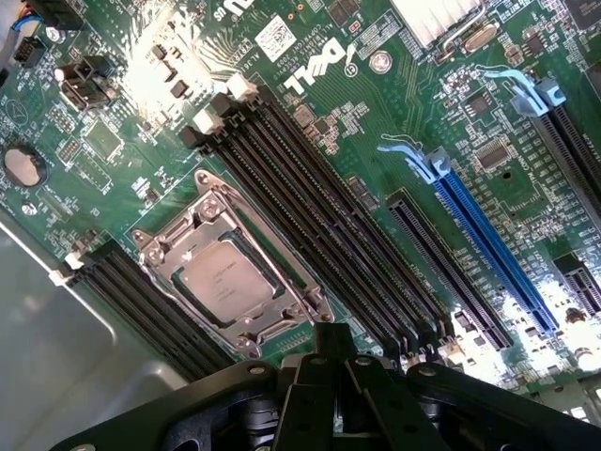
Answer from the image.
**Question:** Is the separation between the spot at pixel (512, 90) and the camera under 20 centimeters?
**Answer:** yes

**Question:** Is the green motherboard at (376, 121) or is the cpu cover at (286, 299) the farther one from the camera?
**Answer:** cpu cover

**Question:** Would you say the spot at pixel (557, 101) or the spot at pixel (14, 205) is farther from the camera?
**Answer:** spot at pixel (14, 205)

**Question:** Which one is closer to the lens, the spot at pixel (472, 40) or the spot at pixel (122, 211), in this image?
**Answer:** spot at pixel (472, 40)

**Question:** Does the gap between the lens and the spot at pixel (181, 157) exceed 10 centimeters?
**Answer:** yes

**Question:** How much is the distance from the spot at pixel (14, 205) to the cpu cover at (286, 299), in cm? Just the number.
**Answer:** 16.8

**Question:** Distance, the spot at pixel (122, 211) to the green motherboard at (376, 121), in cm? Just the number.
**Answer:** 13.8

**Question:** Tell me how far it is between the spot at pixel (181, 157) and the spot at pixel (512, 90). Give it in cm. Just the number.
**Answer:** 13.9

